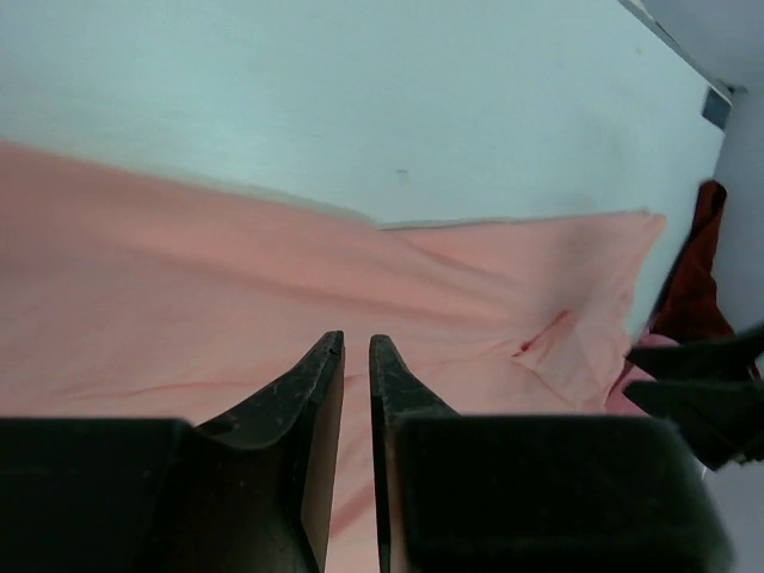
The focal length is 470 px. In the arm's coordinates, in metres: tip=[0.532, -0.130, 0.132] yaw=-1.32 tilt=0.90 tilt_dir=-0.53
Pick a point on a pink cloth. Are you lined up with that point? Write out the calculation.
Pink cloth: at (158, 297)
Going straight down, the gripper lands at: (217, 277)
Error right in the image ≈ -0.028 m
Error up in the image ≈ -0.004 m
Image right, in the arm's axes = (cos(yaw), sin(yaw)) = (cos(-1.32), sin(-1.32)) = (0.248, -0.969)
Image up, in the arm's axes = (-sin(yaw), cos(yaw)) = (0.969, 0.248)
Move = error right × image right + error up × image up = -0.028 × (0.248, -0.969) + (-0.004) × (0.969, 0.248) = (-0.011, 0.026) m
Target = tip + move = (0.532, -0.130) + (-0.011, 0.026) = (0.521, -0.104) m
Length of the move = √((-0.011)² + 0.026²) = 0.028 m
Lined up (within 0.02 m)? 0.028 ≥ 0.02, so no
